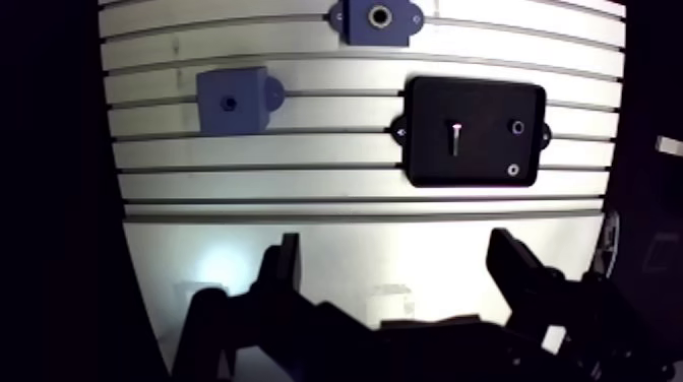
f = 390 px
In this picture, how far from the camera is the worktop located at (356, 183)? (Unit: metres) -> approximately 0.541m
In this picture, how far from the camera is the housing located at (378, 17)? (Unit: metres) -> approximately 0.447m
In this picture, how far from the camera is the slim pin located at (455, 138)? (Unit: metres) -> approximately 0.501m
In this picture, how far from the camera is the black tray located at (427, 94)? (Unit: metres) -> approximately 0.489m
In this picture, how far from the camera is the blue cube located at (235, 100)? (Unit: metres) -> approximately 0.440m
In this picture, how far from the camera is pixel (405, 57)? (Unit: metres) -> approximately 0.481m
